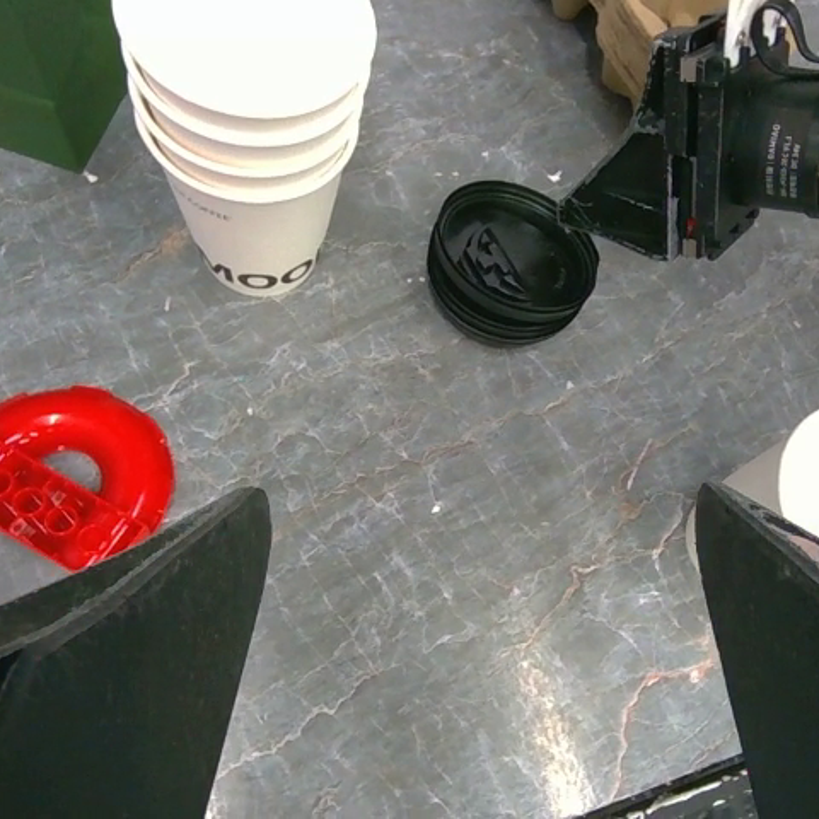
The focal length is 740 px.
Is the fingertip distance to the green paper bag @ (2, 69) shorter than 50 centimeters? (yes/no)
Yes.
Please report the distance between the fingertips and the black lid. Answer in centimetres. A rough figure will do. Reply in plain English.
27 centimeters from the fingertips.
